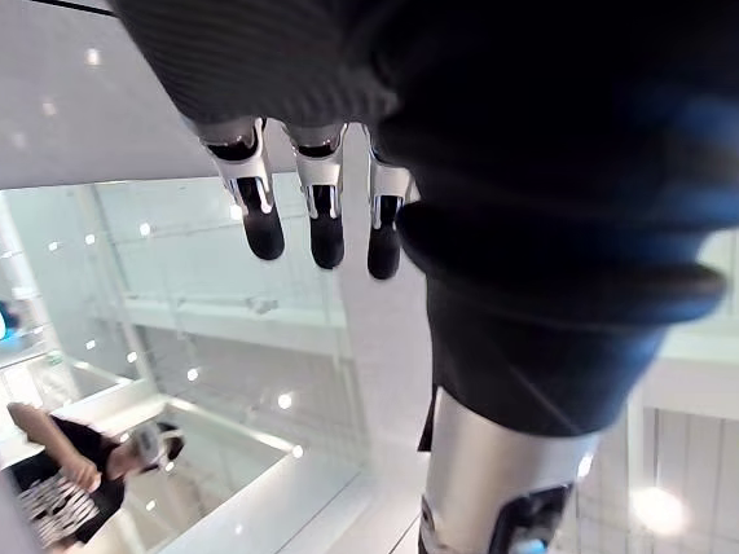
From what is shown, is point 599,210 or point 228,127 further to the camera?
point 228,127

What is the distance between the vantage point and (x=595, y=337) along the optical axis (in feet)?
0.202

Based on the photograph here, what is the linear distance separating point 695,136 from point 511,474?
73mm

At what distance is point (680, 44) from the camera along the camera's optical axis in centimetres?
4.2

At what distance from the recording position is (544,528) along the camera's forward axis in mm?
90

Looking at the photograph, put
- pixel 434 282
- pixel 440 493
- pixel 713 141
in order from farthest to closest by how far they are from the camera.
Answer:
pixel 440 493
pixel 434 282
pixel 713 141

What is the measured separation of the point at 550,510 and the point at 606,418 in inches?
1.22

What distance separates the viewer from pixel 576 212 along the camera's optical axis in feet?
0.179

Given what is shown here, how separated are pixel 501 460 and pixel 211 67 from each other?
95mm

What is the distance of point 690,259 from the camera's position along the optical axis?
60 millimetres

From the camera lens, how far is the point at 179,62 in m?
0.064

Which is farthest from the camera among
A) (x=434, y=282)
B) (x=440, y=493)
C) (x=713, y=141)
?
(x=440, y=493)

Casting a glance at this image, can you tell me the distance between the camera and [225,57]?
0.209 ft

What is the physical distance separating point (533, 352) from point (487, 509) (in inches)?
2.03

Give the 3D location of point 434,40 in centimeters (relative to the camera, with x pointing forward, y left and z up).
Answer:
(5.4, -0.9, 3.2)

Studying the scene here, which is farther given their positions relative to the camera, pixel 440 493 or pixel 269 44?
pixel 440 493

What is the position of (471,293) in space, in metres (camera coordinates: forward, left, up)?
(0.062, -0.017, -0.003)

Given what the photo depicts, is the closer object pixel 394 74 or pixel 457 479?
pixel 394 74

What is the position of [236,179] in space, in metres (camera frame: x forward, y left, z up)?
(0.122, 0.041, 0.030)

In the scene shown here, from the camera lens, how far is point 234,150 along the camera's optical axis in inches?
4.05

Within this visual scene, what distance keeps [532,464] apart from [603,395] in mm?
27

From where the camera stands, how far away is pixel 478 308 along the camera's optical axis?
6.2 centimetres
